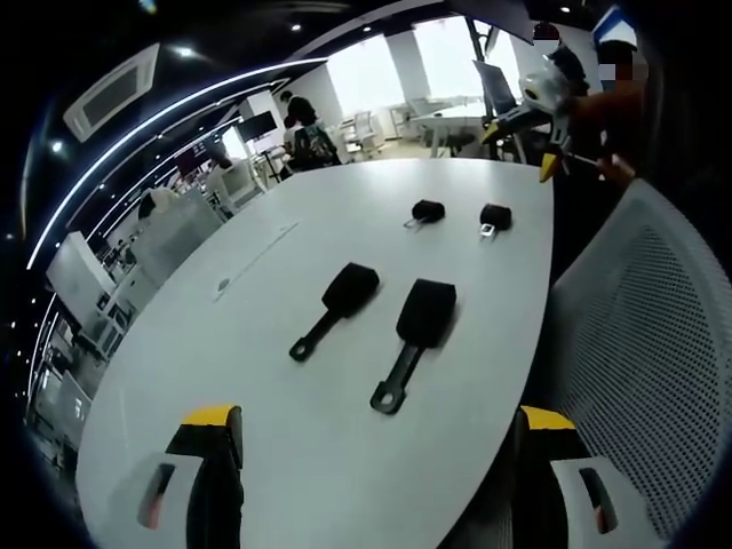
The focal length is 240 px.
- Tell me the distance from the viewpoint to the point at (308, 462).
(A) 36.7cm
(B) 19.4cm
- B
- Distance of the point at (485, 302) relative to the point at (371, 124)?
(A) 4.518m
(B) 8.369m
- A
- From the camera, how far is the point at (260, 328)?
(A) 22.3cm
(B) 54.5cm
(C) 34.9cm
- C
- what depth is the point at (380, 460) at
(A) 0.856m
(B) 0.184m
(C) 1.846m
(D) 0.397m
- B
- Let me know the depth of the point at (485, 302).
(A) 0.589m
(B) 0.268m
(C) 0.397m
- B
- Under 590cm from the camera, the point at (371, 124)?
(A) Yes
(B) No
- A
